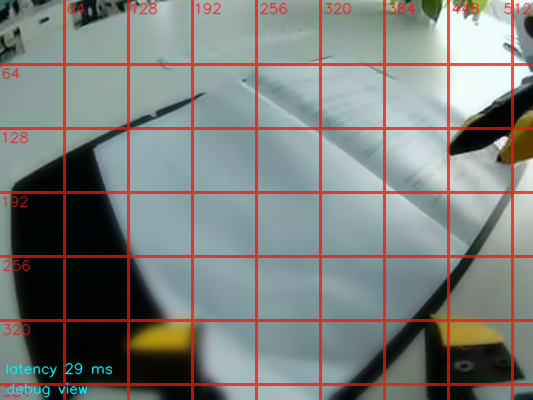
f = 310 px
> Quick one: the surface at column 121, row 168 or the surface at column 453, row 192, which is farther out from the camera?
The surface at column 121, row 168
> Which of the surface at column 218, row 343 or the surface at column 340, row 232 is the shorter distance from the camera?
The surface at column 218, row 343
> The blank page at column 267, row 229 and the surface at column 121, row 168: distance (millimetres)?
150 millimetres
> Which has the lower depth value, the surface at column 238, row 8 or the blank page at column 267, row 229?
The blank page at column 267, row 229
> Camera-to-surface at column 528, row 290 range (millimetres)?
160 millimetres
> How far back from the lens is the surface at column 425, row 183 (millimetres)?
225 millimetres
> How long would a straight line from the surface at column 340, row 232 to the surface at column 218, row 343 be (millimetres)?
108 millimetres
